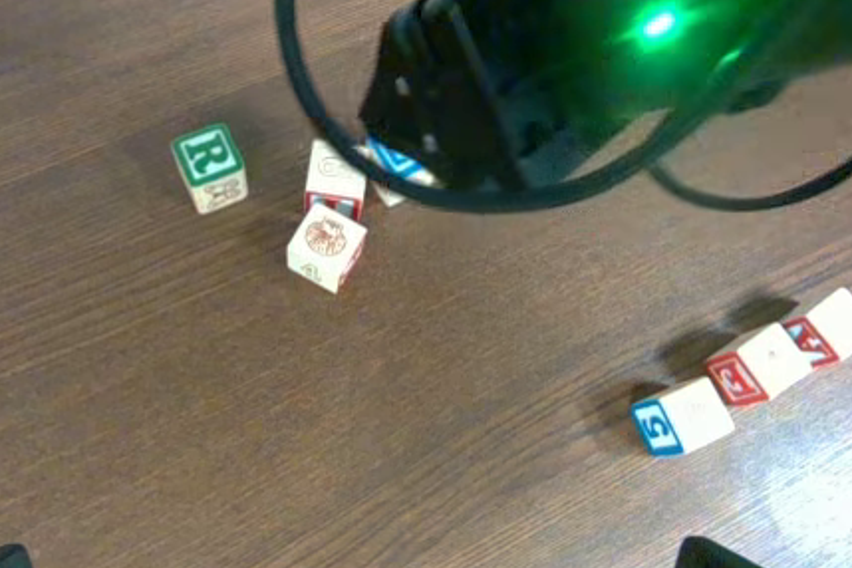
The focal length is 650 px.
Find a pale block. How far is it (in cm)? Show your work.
Location: (324, 249)
Endpoints: (308, 279), (343, 217)
Span in the image = sqrt((343 - 308)^2 + (279 - 217)^2) = 71 px
Physical span: about 3.7 cm
Depth = focal length * physical span / span in the image = 650 * 3.7 / 71 = 33.9 cm
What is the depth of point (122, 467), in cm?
31.8
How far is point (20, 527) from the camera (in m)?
0.307
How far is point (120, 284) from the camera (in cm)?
34.0
